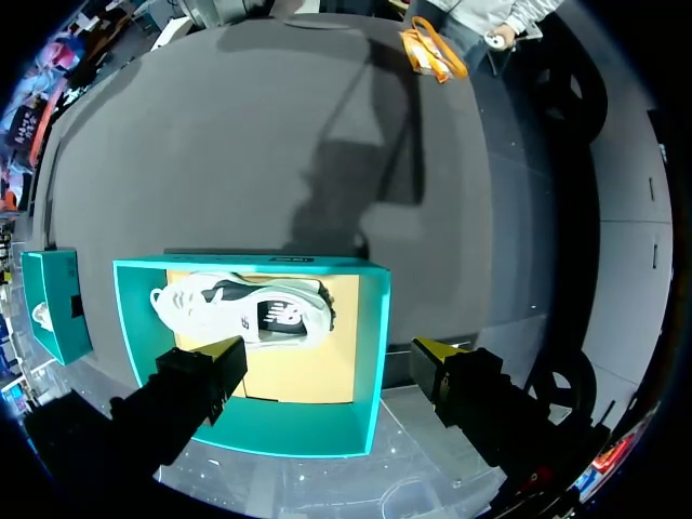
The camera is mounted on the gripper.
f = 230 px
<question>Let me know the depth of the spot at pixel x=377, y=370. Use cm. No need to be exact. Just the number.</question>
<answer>25</answer>
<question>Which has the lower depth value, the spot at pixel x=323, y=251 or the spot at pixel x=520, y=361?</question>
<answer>spot at pixel x=323, y=251</answer>
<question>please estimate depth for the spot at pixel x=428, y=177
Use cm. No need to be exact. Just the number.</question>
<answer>38</answer>
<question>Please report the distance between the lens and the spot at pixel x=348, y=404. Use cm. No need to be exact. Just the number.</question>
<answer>38</answer>
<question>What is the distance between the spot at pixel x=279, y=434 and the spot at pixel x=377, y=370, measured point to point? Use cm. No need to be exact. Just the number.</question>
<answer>22</answer>
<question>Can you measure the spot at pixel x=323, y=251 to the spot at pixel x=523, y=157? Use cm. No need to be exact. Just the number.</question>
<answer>57</answer>
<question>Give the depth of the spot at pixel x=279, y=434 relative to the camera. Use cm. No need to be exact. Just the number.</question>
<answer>29</answer>
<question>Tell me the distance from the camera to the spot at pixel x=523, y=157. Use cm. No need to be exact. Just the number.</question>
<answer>40</answer>
